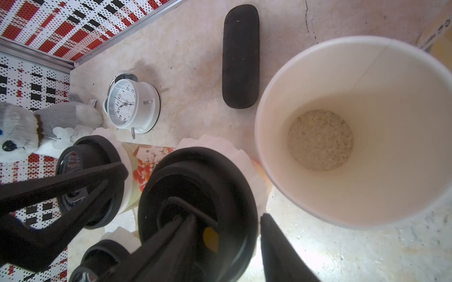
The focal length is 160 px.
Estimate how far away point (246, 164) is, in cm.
10.7
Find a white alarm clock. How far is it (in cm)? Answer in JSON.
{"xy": [131, 105], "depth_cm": 34.7}
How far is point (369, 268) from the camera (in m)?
0.204
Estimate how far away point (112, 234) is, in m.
0.157
